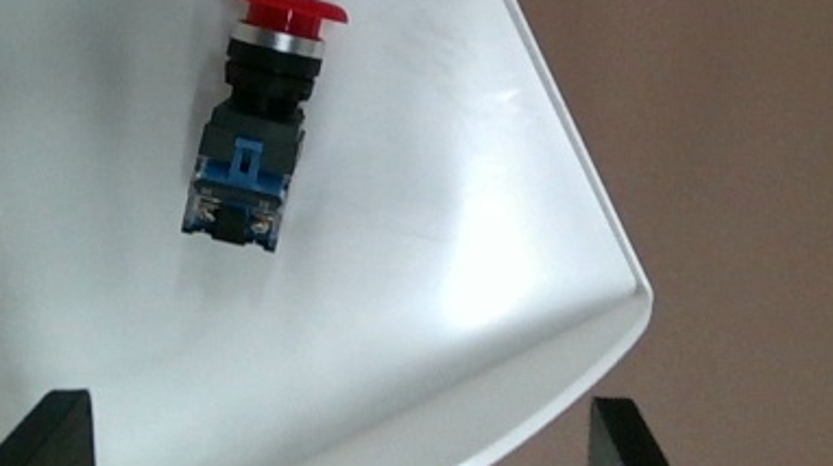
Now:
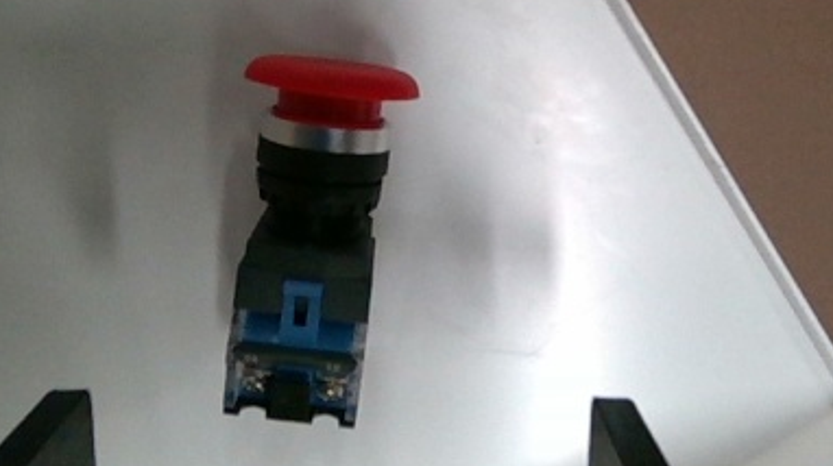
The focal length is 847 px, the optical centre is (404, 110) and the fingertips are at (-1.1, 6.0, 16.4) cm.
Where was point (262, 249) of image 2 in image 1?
[223, 114]
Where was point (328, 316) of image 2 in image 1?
[264, 168]
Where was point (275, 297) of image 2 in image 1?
[229, 149]
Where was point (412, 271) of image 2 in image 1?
[330, 162]
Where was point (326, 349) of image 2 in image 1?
[260, 191]
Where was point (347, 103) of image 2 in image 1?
[297, 16]
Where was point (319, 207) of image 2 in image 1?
[267, 90]
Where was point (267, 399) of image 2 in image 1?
[213, 227]
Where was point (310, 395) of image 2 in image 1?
[245, 227]
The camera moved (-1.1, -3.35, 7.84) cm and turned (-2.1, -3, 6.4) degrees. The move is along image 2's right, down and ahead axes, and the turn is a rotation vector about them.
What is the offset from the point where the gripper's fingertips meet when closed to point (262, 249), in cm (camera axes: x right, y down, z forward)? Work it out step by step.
Match in image 1: (223, 114)
Lens distortion: small
Without the rotation = (223, 114) rotated by (2.1, 3, -6.4) degrees = (269, 101)
Parallax in y = 101 − 249 = -148 px
Pixels from centre = 101 − 110 = -9 px
Depth = (focal length × move down − pixels from centre × move ahead) / parallax = (847 × (-3.35) − (-9) × 7.84) / (-148) = (-2837.45 − (-70.56)) / (-148) = -2766.89 / (-148) = 18.7 cm
Right of the camera = (x − centre x) × depth / focal length = (262 − 404) × 18.7 / 847 = -3.1 cm
Down from the camera = (y − centre y) × depth / focal length = (249 − 110) × 18.7 / 847 = 3.1 cm
From the fingertips = (right, down, depth) − fingertips = (-3.1, 3.1, 18.7) − (-1.1, 6.0, 16.4) = (-2.0, -2.9, 2.3) cm
Between the fingers? no
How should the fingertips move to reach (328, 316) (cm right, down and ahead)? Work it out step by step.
Match in image 1: (264, 168)
Lens distortion: small
Without the rotation = (264, 168) rotated by (2.1, 3, -6.4) degrees = (315, 149)
Parallax in y = 149 − 316 = -167 px
Pixels from centre = 149 − 110 = 39 px
Depth = (focal length × move down − pixels from centre × move ahead) / parallax = (847 × (-3.35) − 39 × 7.84) / (-167) = (-2837.45 − 305.76) / (-167) = -3143.21 / (-167) = 18.8 cm
Right of the camera = (x − centre x) × depth / focal length = (328 − 404) × 18.8 / 847 = -1.7 cm
Down from the camera = (y − centre y) × depth / focal length = (316 − 110) × 18.8 / 847 = 4.6 cm
From the fingertips = (right, down, depth) − fingertips = (-1.7, 4.6, 18.8) − (-1.1, 6.0, 16.4) = (-0.6, -1.4, 2.4) cm
Between the fingers? no
